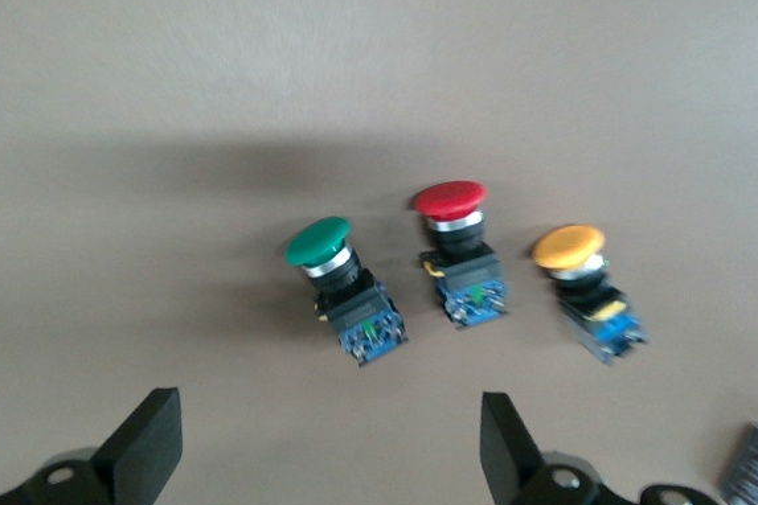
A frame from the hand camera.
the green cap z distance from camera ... 10.5 in
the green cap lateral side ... left
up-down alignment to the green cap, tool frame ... 1.3 in up
